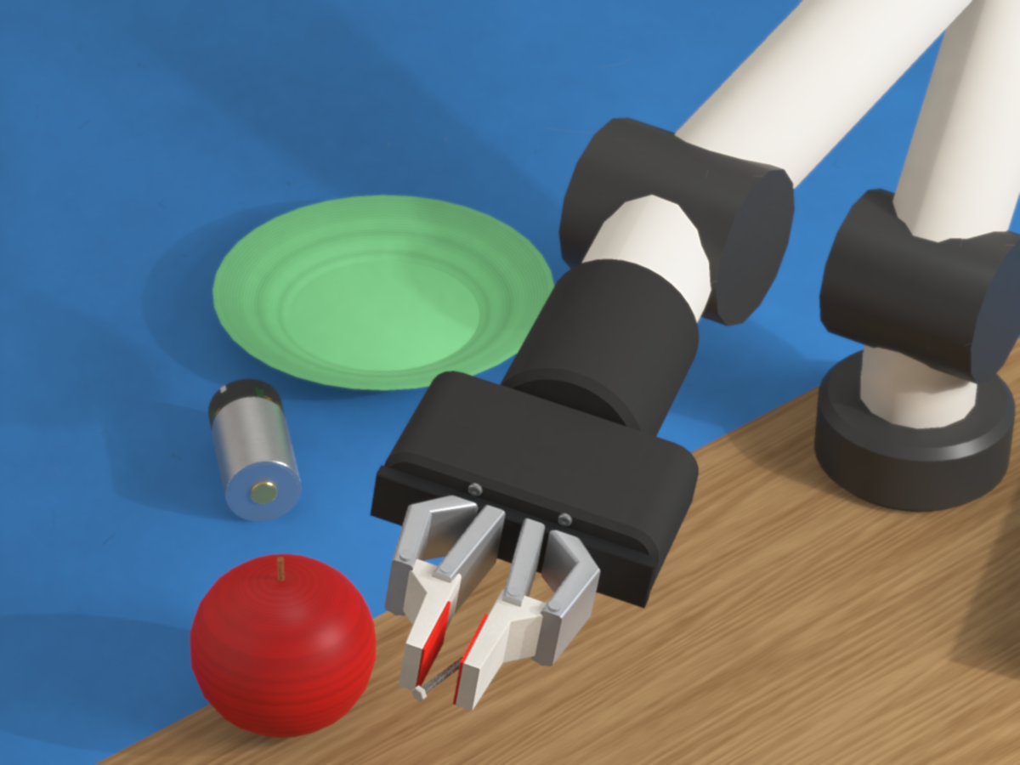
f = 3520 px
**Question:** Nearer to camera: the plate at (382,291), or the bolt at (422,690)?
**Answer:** Comparing the plate at (382,291) with the bolt at (422,690), the nearer to the camera is the bolt.

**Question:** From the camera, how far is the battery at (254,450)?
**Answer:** By my estimate, the battery at (254,450) is 5 ft from the camera.

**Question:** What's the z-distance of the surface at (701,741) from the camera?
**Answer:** The surface at (701,741) sits 5 ft from the camera.

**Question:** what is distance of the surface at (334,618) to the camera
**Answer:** The range from the camera to the surface at (334,618) is 5 ft.

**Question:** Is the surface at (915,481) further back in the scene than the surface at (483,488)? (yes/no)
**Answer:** yes

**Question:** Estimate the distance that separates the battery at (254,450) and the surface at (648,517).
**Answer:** Measured point to point, the battery at (254,450) and the surface at (648,517) are 1 ft apart.

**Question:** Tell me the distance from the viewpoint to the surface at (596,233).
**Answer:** In camera coordinates, the surface at (596,233) has a depth of 5 ft.

